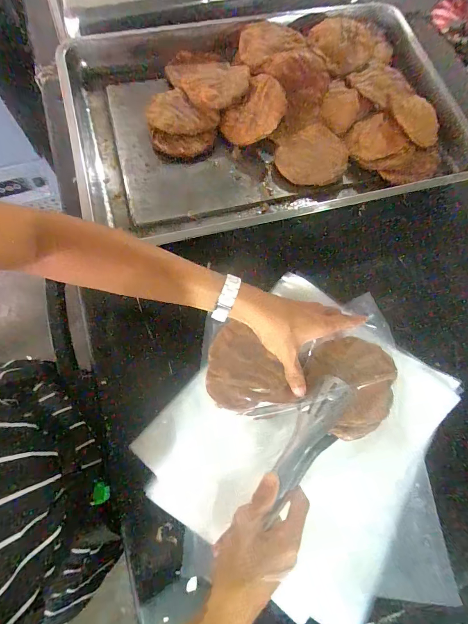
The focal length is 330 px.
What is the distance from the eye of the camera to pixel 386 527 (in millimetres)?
370

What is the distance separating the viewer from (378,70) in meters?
0.541

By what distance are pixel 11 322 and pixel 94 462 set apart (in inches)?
45.29

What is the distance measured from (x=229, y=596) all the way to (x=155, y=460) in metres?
0.156

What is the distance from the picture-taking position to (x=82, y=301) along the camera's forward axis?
0.392m

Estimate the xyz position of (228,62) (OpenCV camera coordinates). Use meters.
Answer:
(-0.009, -0.416, 0.547)

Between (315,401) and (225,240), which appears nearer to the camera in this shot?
(315,401)

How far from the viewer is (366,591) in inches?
13.46

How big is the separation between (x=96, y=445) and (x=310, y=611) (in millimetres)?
291

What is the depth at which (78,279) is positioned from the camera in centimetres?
31.0

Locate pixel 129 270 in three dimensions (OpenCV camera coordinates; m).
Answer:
(-0.096, -0.038, 0.299)

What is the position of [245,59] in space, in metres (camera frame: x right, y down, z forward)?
(0.018, -0.411, 0.534)

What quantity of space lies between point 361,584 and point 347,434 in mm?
161

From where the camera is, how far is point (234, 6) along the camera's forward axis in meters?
0.611

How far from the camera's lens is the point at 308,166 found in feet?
1.667

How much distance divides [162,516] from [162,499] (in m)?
0.024

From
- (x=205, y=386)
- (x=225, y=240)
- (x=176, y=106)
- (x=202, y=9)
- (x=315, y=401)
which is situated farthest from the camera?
(x=202, y=9)

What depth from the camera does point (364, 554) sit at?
362mm

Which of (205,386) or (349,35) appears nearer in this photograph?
(205,386)

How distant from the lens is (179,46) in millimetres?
552

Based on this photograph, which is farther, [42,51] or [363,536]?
[42,51]

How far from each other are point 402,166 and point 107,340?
0.497 meters

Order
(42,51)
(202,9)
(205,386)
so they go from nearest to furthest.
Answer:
(205,386) → (202,9) → (42,51)
